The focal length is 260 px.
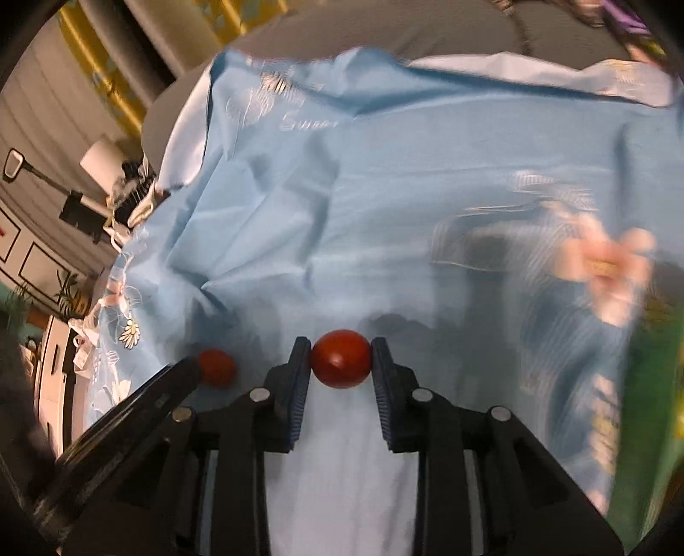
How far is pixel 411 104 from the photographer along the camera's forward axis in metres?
0.30

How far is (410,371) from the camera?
0.310 ft

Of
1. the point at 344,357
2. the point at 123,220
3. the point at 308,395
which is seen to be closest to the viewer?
the point at 344,357

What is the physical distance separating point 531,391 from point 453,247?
101 millimetres

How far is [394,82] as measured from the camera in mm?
276

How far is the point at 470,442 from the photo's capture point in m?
0.06

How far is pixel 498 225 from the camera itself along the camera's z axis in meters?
0.14

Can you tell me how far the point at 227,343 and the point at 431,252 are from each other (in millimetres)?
174

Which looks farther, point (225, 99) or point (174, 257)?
point (225, 99)

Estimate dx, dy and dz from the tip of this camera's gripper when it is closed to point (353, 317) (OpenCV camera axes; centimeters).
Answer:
(0.6, -1.1, 4.8)

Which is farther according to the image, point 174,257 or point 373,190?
point 174,257

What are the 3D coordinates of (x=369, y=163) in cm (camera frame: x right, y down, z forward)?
(2.6, -12.0, 25.0)

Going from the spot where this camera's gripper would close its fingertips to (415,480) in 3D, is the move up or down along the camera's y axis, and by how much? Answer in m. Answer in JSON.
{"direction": "down", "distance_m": 0.078}

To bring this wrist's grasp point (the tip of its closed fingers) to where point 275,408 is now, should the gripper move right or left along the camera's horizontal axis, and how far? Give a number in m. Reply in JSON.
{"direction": "left", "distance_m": 0.023}

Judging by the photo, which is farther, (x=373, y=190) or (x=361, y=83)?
(x=361, y=83)

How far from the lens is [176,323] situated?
19.9 centimetres

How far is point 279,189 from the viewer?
0.23 metres

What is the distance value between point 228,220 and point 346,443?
10.34 inches

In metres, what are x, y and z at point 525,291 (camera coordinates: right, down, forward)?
(0.114, 0.007, 0.136)

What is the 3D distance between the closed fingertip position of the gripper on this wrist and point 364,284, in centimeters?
5.6

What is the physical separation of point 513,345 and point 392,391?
0.10m

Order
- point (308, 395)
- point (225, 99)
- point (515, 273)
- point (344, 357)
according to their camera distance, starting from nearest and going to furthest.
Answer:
point (344, 357), point (515, 273), point (308, 395), point (225, 99)

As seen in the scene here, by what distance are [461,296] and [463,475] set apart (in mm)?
124

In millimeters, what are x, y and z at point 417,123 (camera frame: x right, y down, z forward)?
(90, -191, 270)

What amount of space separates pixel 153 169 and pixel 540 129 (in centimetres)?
70.6

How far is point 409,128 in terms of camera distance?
27.0 cm

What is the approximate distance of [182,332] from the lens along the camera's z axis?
187 millimetres
